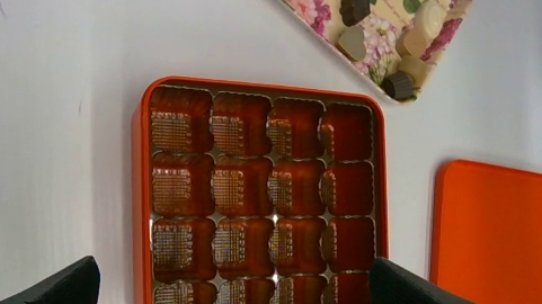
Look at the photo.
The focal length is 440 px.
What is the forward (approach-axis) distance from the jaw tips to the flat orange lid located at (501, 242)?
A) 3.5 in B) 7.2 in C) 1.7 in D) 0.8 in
B) 7.2 in
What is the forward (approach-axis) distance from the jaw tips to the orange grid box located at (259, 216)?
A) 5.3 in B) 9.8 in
A) 5.3 in
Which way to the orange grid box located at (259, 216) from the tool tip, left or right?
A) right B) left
A) right
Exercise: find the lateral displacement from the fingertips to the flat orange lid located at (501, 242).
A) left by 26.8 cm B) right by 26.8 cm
B) right by 26.8 cm
